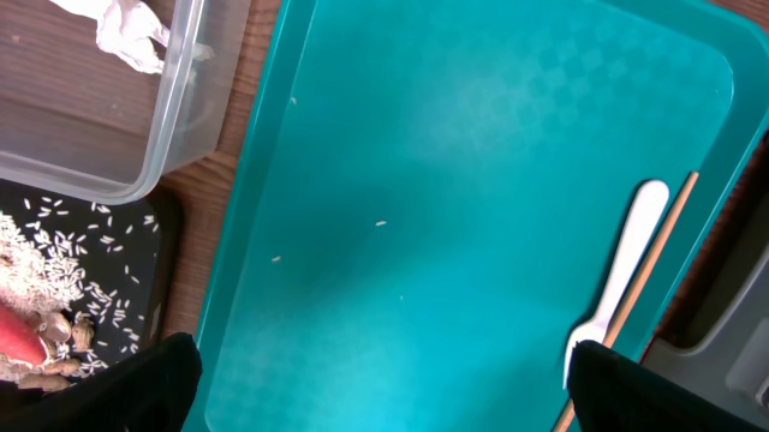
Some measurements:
which way in the cam pic up or down so the jaws face the teal tray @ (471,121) up
The teal tray — left of the gripper or not? (yes/no) No.
How far forward of the tool tip is the teal tray, along the tool axis? Answer in inches. 7.1
